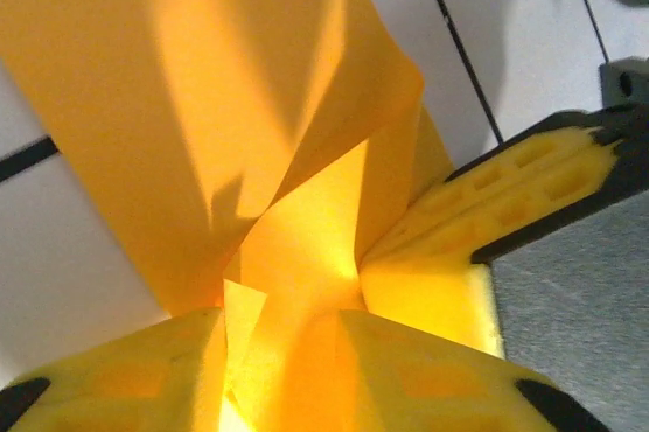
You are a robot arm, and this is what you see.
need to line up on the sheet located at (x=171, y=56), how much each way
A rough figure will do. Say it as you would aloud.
left by twenty-four millimetres; up by forty-eight millimetres
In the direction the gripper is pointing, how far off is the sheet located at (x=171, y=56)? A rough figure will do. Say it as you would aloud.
thirty-two millimetres
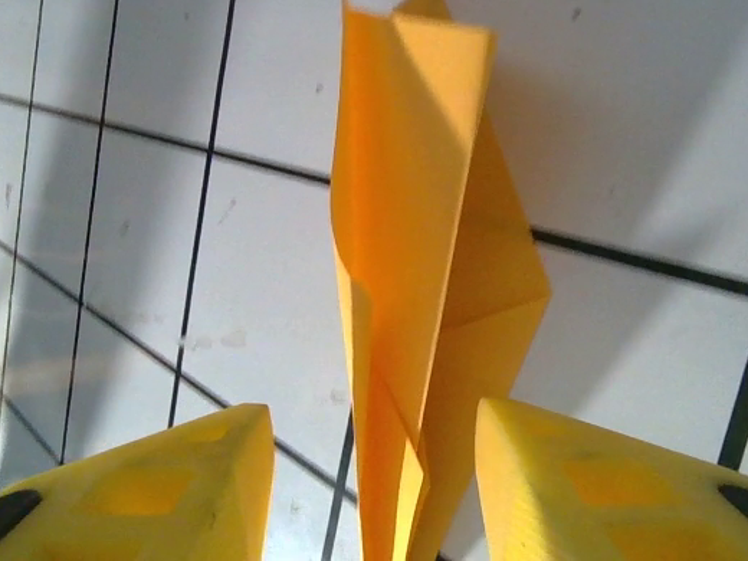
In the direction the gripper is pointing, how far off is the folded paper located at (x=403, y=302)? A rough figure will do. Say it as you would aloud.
forty-nine millimetres
